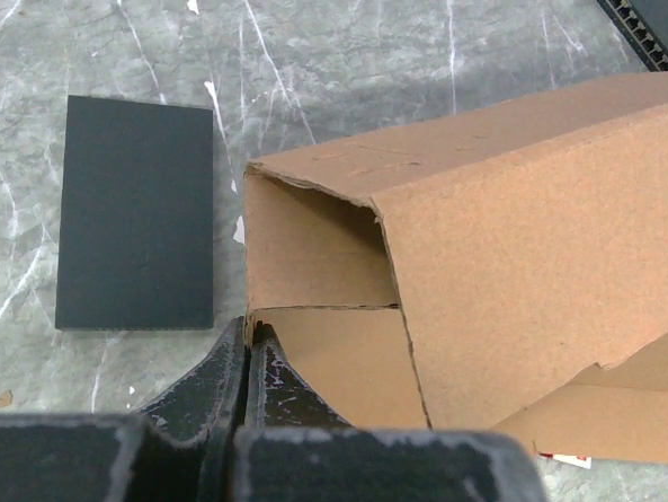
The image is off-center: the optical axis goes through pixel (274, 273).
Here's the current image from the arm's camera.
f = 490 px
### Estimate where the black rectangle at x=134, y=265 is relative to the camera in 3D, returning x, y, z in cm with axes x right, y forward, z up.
(-9.2, 32.1, 0.5)

